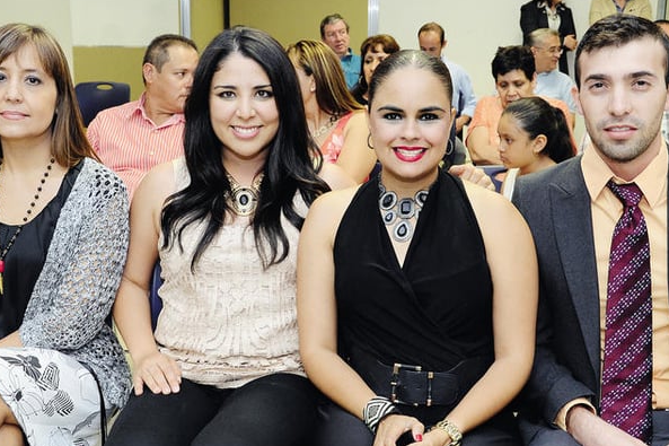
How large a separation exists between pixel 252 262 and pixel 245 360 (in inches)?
9.3

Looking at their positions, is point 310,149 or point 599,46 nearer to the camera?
point 599,46

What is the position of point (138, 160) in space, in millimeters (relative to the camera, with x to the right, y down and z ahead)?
(-864, -273, 3555)

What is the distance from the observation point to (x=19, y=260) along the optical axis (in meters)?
2.03

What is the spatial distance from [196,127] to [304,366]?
2.24ft

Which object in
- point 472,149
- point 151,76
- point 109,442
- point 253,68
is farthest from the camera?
point 472,149

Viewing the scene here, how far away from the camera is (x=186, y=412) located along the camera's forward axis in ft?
5.88

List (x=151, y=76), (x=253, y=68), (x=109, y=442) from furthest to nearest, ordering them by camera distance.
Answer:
(x=151, y=76) > (x=253, y=68) > (x=109, y=442)

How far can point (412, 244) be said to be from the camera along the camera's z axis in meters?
1.84

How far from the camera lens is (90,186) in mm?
2080

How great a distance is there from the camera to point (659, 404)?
1730 mm

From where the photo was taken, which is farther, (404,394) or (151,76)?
(151,76)

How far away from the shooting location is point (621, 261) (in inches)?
68.6

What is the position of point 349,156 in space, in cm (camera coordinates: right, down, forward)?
(6, -28, 340)

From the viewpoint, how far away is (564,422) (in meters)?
1.72

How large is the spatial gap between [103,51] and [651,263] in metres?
7.12

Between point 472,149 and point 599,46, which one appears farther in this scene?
point 472,149

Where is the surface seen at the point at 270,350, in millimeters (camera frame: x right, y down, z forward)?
(-154, 306, 1927)

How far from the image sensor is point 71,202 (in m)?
2.05

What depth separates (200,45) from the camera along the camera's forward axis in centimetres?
871

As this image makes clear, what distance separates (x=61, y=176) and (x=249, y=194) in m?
0.50

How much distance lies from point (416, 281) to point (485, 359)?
9.5 inches

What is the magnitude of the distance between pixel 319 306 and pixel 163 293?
453 mm
